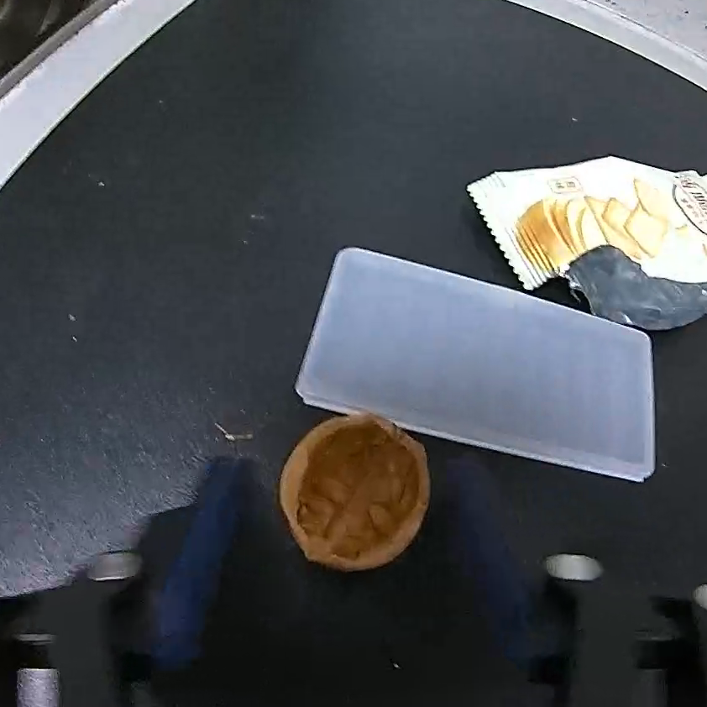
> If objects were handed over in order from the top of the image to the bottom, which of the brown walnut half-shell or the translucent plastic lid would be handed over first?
The translucent plastic lid.
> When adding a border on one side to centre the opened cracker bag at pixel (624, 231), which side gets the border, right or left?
Right.
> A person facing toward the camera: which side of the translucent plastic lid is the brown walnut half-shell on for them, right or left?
Right.
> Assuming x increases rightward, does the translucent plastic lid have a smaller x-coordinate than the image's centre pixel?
No.
